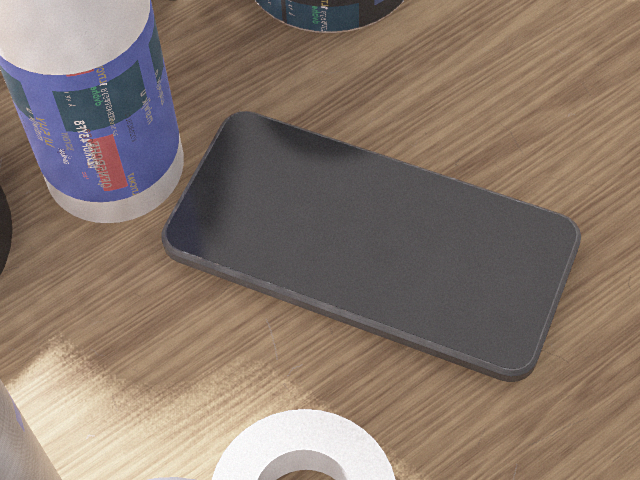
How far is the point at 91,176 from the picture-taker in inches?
17.17

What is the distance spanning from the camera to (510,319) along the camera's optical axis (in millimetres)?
430

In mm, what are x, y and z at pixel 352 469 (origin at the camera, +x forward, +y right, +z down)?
(392, 10, 74)

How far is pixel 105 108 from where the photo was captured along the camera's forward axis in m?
0.405

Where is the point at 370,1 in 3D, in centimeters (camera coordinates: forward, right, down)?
(49.2, 2.0, -9.6)

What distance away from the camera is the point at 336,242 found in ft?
1.469

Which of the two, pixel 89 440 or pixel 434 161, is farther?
pixel 434 161

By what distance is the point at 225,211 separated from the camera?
0.456 metres

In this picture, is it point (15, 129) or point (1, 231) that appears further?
point (15, 129)

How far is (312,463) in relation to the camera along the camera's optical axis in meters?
0.407

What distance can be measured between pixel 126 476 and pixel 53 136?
4.66 inches

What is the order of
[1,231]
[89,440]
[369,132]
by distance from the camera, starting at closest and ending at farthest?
[89,440] < [1,231] < [369,132]

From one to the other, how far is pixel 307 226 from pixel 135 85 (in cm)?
8.6

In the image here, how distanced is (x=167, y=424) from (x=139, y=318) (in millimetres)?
43

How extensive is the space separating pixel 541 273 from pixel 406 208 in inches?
2.18

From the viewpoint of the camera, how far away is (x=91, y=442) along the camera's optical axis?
419 millimetres

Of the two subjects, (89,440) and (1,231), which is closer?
(89,440)

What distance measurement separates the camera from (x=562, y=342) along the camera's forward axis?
1.424ft

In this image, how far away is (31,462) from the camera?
33.4cm

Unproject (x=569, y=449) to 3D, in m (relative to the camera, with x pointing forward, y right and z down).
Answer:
(0.414, 0.085, 0.071)

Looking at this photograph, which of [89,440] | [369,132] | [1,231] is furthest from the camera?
[369,132]

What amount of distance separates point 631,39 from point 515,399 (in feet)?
0.559

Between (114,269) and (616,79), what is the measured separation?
0.702ft
